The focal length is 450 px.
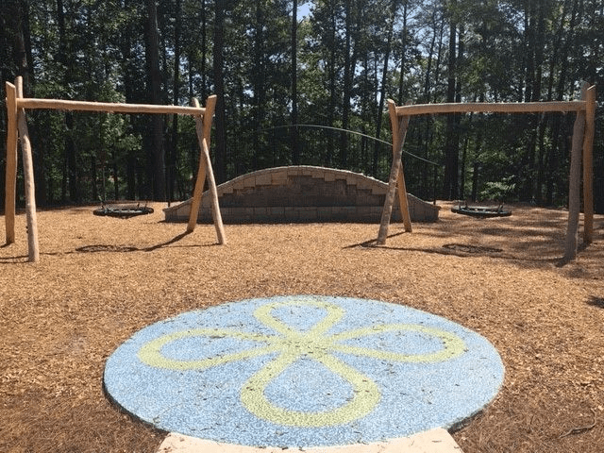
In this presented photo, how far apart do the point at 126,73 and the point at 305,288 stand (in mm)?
22640

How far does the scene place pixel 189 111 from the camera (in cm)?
762

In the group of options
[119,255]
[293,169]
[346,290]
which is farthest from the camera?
[293,169]

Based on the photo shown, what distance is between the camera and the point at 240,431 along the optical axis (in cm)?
239

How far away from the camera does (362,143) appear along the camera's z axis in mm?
31719

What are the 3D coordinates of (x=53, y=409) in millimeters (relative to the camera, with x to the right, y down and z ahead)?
(-1486, 1091, 2689)

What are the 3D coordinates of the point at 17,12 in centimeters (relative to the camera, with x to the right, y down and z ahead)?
(-873, -656, 1380)

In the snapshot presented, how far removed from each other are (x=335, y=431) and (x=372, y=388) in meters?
0.53

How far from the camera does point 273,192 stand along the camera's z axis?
10.6m

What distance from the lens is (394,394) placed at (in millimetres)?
2787

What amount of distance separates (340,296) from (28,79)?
557 inches

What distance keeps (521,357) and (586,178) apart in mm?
5142

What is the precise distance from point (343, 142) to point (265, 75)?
6.44 meters

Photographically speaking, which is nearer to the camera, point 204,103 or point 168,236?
point 168,236

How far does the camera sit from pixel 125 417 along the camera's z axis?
101 inches

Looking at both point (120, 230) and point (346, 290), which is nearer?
point (346, 290)

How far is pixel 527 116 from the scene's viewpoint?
65.9 feet

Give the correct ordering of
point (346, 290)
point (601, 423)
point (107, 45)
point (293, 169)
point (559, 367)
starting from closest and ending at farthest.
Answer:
point (601, 423)
point (559, 367)
point (346, 290)
point (293, 169)
point (107, 45)

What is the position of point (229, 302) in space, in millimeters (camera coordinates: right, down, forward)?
(-761, 801, 4742)

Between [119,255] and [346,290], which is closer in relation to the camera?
[346,290]

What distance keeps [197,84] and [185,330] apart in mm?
26446

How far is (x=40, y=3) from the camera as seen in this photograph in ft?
54.6

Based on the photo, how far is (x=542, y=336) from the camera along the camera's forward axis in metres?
3.80
